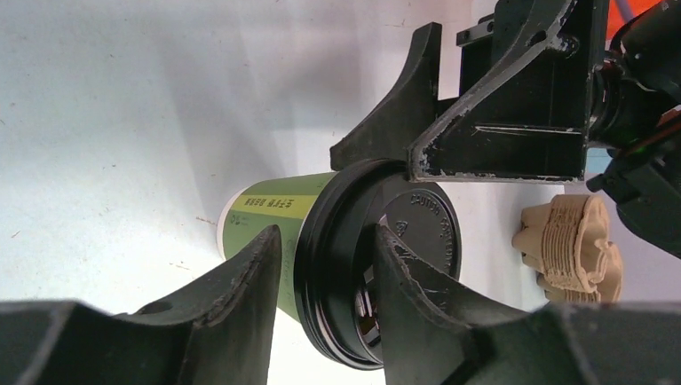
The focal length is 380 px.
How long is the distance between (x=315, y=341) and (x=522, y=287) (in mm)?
461

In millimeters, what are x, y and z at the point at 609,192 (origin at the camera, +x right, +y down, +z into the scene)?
(170, 0, 244)

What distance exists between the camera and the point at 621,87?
21.9 cm

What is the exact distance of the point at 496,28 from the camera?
0.705ft

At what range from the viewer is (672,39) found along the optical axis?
0.648ft

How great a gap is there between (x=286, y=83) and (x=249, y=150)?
5.3 cm

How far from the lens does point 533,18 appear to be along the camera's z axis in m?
0.17

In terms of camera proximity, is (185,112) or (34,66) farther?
(185,112)

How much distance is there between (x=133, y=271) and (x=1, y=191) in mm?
67

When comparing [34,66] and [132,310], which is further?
[132,310]

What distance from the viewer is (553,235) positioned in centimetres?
44.8

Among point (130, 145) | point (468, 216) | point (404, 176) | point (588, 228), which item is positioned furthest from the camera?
point (588, 228)

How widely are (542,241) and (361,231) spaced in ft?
1.29

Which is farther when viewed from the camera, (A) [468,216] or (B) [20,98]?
(A) [468,216]

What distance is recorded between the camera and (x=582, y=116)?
0.16 meters

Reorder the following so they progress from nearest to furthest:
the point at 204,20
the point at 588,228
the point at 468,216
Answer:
the point at 204,20 → the point at 468,216 → the point at 588,228

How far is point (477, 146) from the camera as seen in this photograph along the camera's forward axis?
162 millimetres

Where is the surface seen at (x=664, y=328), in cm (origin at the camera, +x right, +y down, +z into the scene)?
(2.8, 1.2, 3.3)

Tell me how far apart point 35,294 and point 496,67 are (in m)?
0.23

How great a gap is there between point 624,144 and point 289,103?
21.3cm

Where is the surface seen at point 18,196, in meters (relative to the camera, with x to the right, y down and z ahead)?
(-0.140, 0.002, 0.160)

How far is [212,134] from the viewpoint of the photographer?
219mm

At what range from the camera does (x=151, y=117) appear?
196 millimetres
